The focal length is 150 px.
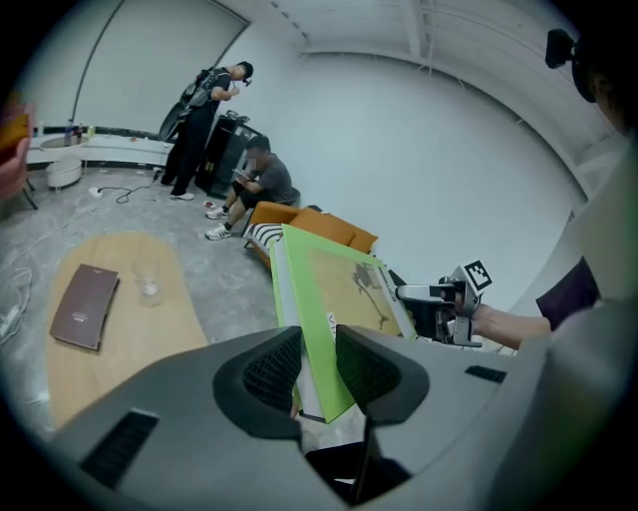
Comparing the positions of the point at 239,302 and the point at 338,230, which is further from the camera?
the point at 338,230

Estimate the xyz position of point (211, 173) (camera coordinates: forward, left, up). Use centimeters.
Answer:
(184.3, 158.8, 117.4)

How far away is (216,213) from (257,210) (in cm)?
75.1

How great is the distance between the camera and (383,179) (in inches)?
52.24

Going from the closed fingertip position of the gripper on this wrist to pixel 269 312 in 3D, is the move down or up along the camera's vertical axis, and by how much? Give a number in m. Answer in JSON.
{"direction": "down", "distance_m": 0.411}

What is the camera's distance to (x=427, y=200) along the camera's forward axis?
3.729ft

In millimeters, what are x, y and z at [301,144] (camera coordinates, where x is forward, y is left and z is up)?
(1805, 221, 1465)

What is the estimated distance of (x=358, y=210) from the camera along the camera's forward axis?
1.488m

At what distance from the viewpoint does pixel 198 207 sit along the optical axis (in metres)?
1.533

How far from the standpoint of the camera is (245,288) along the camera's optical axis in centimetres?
110.6

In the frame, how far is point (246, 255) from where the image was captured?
1401mm

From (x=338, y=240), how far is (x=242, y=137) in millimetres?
1927

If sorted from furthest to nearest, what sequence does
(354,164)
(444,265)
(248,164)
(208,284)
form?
1. (354,164)
2. (248,164)
3. (444,265)
4. (208,284)

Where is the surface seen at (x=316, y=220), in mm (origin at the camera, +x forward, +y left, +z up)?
(1299, 11, 274)

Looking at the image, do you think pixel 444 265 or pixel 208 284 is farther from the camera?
pixel 444 265

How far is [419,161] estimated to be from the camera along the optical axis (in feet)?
3.703

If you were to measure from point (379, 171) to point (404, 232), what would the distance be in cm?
65.0

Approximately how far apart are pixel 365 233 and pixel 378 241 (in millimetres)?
179

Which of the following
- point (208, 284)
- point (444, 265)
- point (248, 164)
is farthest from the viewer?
point (248, 164)

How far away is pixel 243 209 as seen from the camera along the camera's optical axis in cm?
136.0

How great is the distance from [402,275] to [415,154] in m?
1.170

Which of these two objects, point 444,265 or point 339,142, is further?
point 339,142

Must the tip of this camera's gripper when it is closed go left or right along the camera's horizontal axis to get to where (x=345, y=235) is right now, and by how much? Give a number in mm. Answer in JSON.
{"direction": "right", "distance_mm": 225}

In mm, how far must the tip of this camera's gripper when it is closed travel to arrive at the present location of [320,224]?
1208

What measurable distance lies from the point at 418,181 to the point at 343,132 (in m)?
1.027

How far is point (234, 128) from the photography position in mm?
1489

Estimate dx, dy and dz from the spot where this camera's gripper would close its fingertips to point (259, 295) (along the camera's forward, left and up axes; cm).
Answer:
(102.6, 47.2, -30.3)
